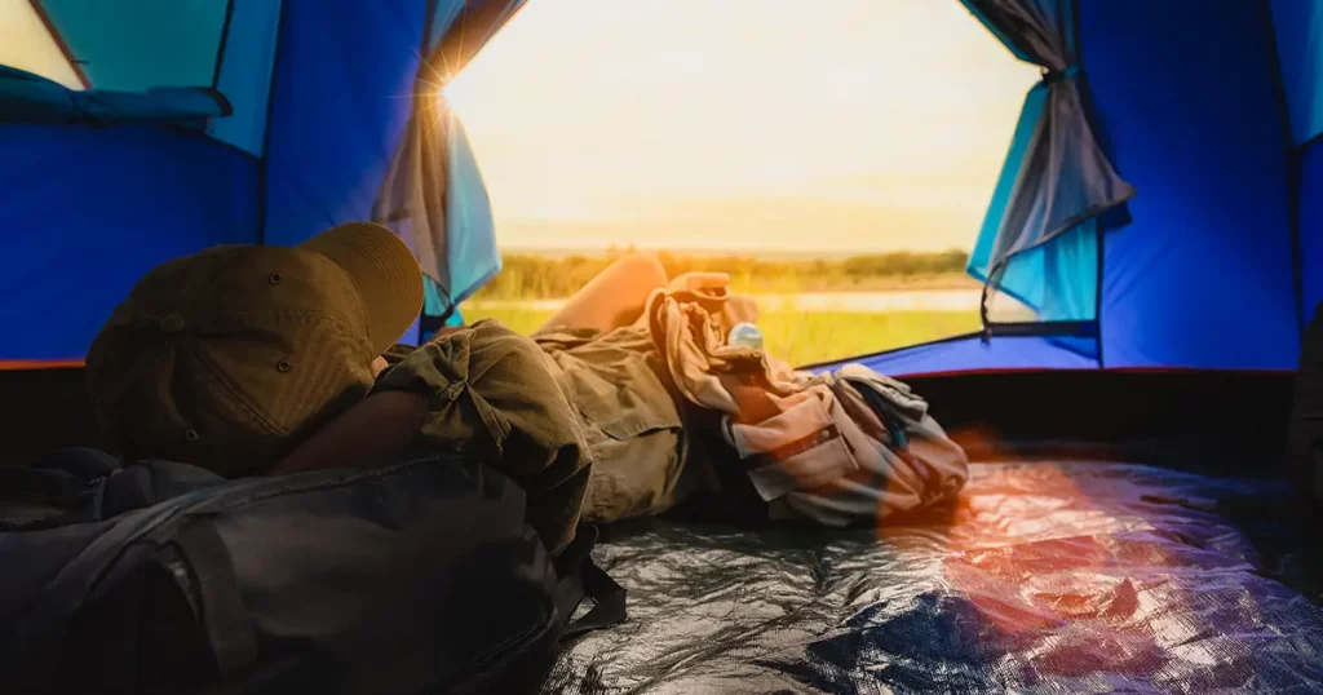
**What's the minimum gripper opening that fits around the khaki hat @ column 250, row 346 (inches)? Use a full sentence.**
The breadth of the khaki hat @ column 250, row 346 is about 6.4 inches.

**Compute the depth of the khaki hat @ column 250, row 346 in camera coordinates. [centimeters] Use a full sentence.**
The range from the camera to the khaki hat @ column 250, row 346 is 79.9 centimeters.

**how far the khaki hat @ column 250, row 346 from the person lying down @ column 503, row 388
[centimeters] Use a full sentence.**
The straight-line distance between the khaki hat @ column 250, row 346 and the person lying down @ column 503, row 388 is 19.6 centimeters.

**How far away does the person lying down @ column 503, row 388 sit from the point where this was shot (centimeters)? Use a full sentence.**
The person lying down @ column 503, row 388 sits 85.7 centimeters from the camera.

